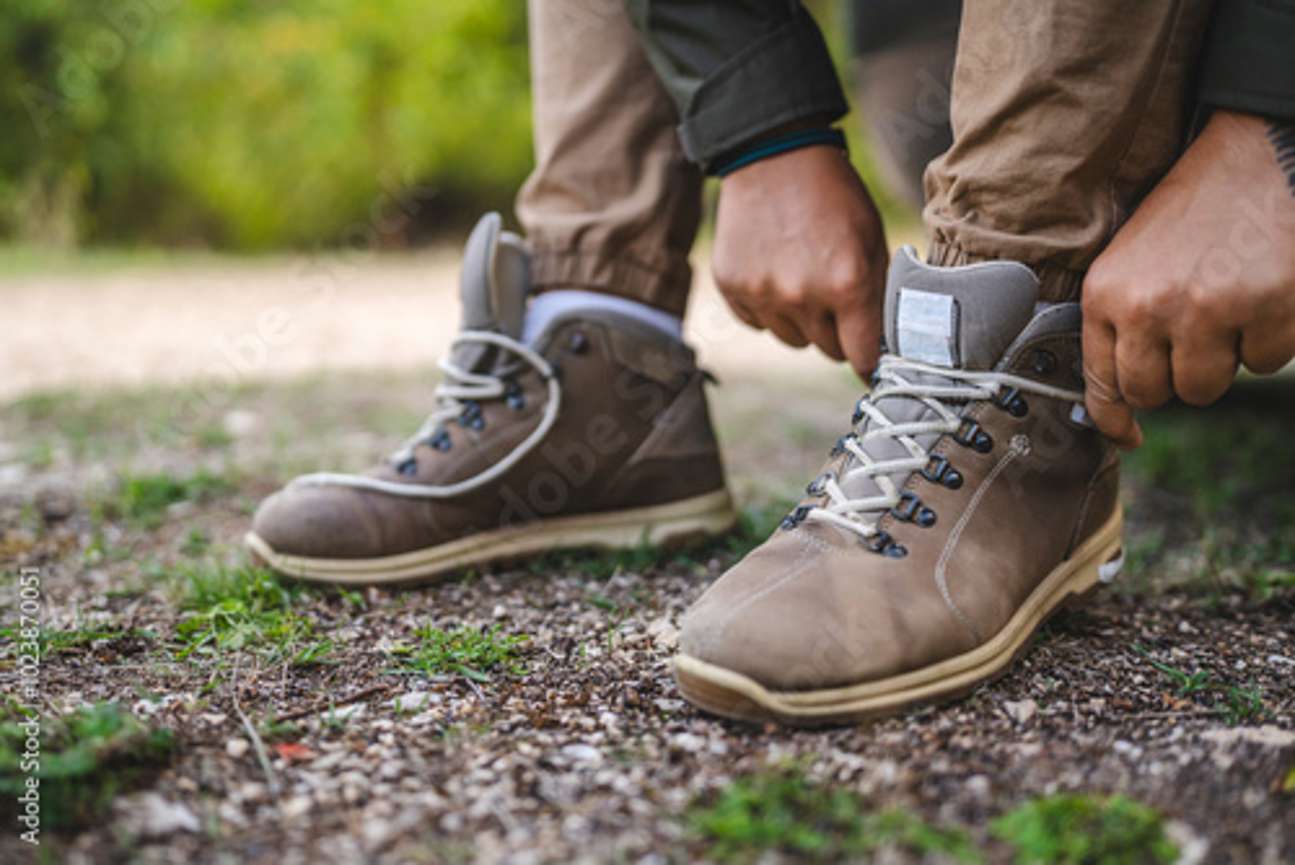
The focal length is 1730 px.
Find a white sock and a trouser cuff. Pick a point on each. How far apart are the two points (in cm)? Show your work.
White sock: pixel (591, 301), depth: about 102.0 cm
Trouser cuff: pixel (612, 278), depth: about 102.3 cm
Difference in the image plane: about 1.9 cm
Depth difference = 102.3 - 102.0 = 0.3 cm
Total distance = sqrt(difference in the image plane^2 + depth difference^2) = sqrt(1.9^2 + 0.3^2) = 1.9 cm
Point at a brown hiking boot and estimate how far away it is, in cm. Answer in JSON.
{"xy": [516, 449], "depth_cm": 100.5}
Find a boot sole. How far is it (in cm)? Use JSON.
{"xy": [519, 542], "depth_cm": 101.8}
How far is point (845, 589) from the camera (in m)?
0.804
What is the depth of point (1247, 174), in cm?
80.1
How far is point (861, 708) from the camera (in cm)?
78.6
